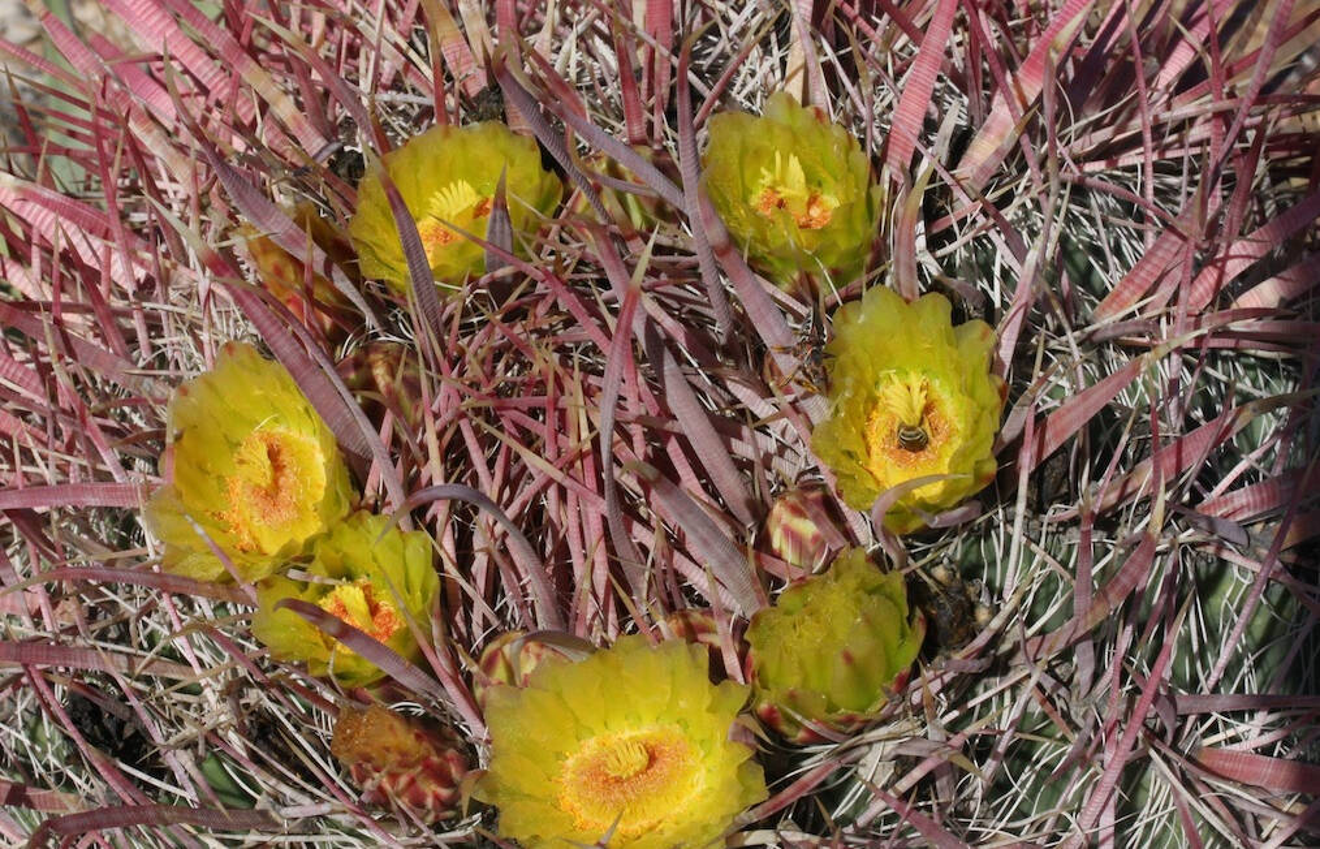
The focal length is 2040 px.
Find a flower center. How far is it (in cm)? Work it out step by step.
Pixel: (630, 780)
Opposite edges: (559, 800), (695, 763)
Span in the image = √((695 − 559)² + (800 − 763)²) = 141 px
Physical span ≈ 2.9 cm
Depth = focal length × physical span / span in the image = 2040 × 2.9 / 141 = 42.0 cm
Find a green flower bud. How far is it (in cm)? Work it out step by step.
Pixel: (833, 649)
Opposite edges: (766, 723), (900, 574)
Span in the image = √((900 − 766)² + (723 − 574)²) = 200 px
Physical span ≈ 3.9 cm
Depth = focal length × physical span / span in the image = 2040 × 3.9 / 200 = 39.8 cm
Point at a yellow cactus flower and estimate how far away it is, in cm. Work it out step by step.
Pixel: (910, 405)
Opposite edges: (897, 294), (915, 530)
Span in the image = √((915 − 897)² + (530 − 294)²) = 237 px
Physical span ≈ 4.9 cm
Depth = focal length × physical span / span in the image = 2040 × 4.9 / 237 = 42.2 cm
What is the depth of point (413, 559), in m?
0.427
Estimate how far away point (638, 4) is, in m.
0.472
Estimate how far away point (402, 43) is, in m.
0.483
